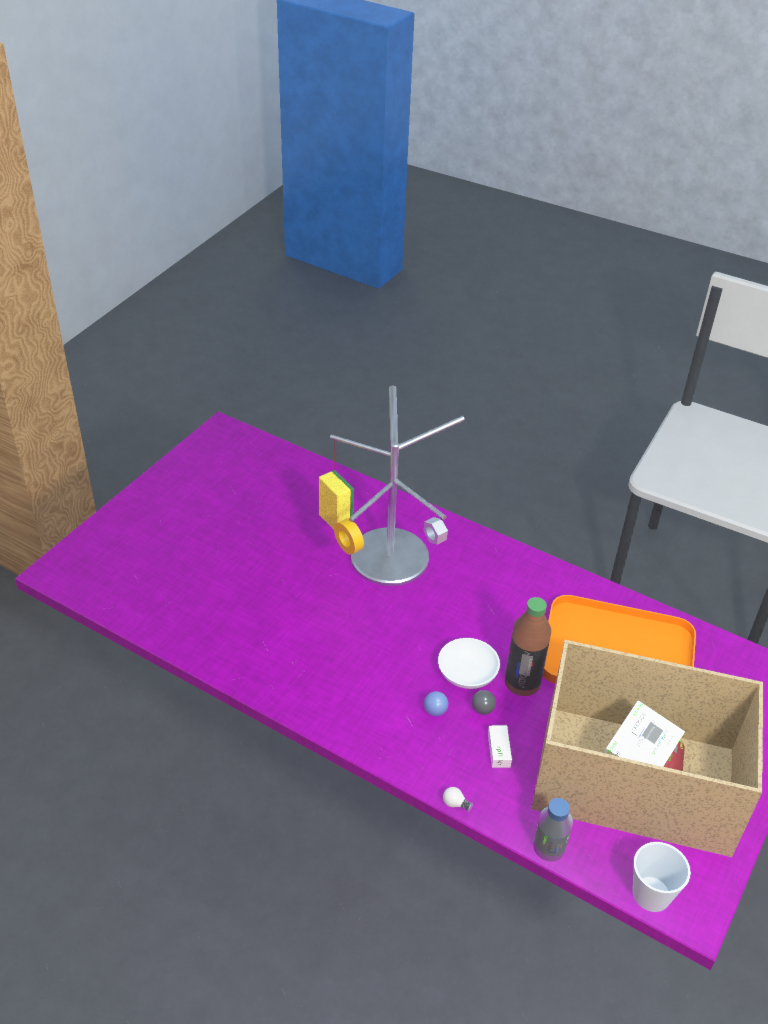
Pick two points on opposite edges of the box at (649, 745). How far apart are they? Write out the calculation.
Actual span: about 7.9 cm
Edge pixels: (621, 727), (667, 757)
Apparent span = sqrt((667 - 621)^2 + (757 - 727)^2) = 55 px
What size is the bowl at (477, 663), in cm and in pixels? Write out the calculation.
Actual span: about 10.1 cm
Edge pixels: (439, 663), (499, 663)
Apparent span = 499 - 439 = 60 px
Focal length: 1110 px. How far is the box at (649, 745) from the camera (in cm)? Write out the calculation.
Depth = focal length * actual span / apparent span = 1110 * 7.9 / 55 = 159.4 cm
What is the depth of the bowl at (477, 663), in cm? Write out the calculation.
Depth = focal length * actual span / apparent span = 1110 * 10.1 / 60 = 186.8 cm
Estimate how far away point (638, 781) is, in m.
1.582
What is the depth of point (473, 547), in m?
2.107
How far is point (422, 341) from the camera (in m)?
3.985
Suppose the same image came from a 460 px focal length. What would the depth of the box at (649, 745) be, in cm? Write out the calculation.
Depth = focal length * actual span / apparent span = 460 * 7.9 / 55 = 66.1 cm
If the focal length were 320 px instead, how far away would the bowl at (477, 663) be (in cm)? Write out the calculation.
Depth = focal length * actual span / apparent span = 320 * 10.1 / 60 = 53.9 cm
